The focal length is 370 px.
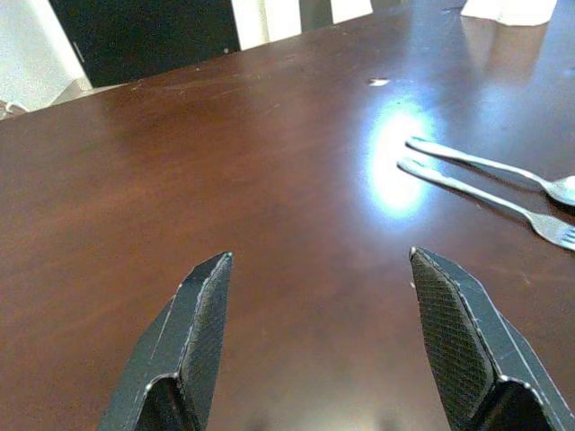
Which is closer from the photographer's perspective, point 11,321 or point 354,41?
point 11,321

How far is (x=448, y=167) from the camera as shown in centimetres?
31.6

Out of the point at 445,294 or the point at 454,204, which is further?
the point at 454,204

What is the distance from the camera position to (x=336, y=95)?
455mm

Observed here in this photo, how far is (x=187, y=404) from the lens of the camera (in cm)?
6.9

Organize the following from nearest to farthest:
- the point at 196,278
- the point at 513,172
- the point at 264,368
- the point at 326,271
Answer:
the point at 196,278 → the point at 264,368 → the point at 326,271 → the point at 513,172

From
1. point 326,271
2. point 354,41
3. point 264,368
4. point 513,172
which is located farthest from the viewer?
point 354,41

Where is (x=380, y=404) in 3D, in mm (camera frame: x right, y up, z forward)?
(43, -94, 181)

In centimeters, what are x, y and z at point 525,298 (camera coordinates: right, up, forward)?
(13.6, -4.9, 21.4)

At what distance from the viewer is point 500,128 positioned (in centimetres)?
35.3

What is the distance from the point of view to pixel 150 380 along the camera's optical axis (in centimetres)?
6.6

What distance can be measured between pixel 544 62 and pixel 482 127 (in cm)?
19.7

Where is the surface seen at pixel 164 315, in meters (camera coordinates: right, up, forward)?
(-0.027, -0.021, 0.078)

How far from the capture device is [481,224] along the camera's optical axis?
0.261 meters

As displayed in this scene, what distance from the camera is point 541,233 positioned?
0.245 metres

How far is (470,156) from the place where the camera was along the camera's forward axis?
0.317 meters

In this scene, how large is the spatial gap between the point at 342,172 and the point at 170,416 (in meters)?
0.280

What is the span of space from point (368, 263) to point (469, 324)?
0.572ft

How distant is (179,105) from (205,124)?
0.269ft

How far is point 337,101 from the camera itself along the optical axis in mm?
441

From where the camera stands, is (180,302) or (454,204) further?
(454,204)

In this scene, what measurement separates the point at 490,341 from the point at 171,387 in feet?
0.199

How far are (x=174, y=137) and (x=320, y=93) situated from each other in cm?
18.8
